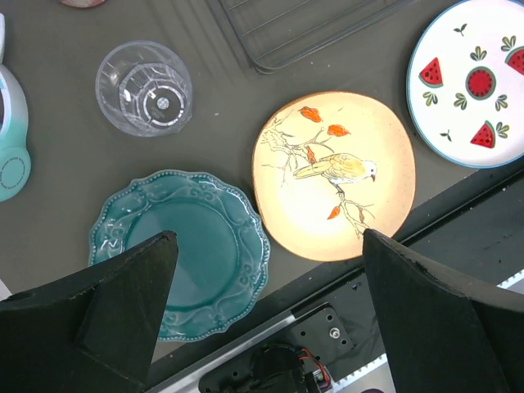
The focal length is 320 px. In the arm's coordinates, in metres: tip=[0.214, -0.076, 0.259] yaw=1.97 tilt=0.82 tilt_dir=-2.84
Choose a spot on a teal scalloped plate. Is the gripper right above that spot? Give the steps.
Teal scalloped plate: at (221, 273)
Spot straight below the gripper: (250, 203)
Error right in the picture ≈ -0.036 m
Error up in the picture ≈ -0.088 m
Picture right, in the arm's axes = (cos(yaw), sin(yaw)) = (cos(1.97), sin(1.97)) = (-0.389, 0.921)
Picture up, in the arm's axes = (-sin(yaw), cos(yaw)) = (-0.921, -0.389)
Move = error right × picture right + error up × picture up = -0.036 × (-0.389, 0.921) + (-0.088) × (-0.921, -0.389) = (0.095, 0.001) m
New position = tip + move = (0.214, -0.076) + (0.095, 0.001) = (0.309, -0.075) m
Distance to move = √(0.095² + 0.001²) = 0.095 m
Lined up (within 0.02 m)? 0.095 ≥ 0.02, so no
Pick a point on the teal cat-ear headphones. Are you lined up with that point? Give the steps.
Teal cat-ear headphones: at (15, 161)
Spot straight below the gripper: (250, 203)
Error right in the picture ≈ -0.240 m
Error up in the picture ≈ 0.047 m
Picture right, in the arm's axes = (cos(yaw), sin(yaw)) = (cos(1.97), sin(1.97)) = (-0.389, 0.921)
Picture up, in the arm's axes = (-sin(yaw), cos(yaw)) = (-0.921, -0.389)
Move = error right × picture right + error up × picture up = -0.240 × (-0.389, 0.921) + 0.047 × (-0.921, -0.389) = (0.050, -0.239) m
New position = tip + move = (0.214, -0.076) + (0.050, -0.239) = (0.264, -0.315) m
Distance to move = √(0.050² + (-0.239)²) = 0.244 m
Lined up (within 0.02 m)? 0.244 ≥ 0.02, so no
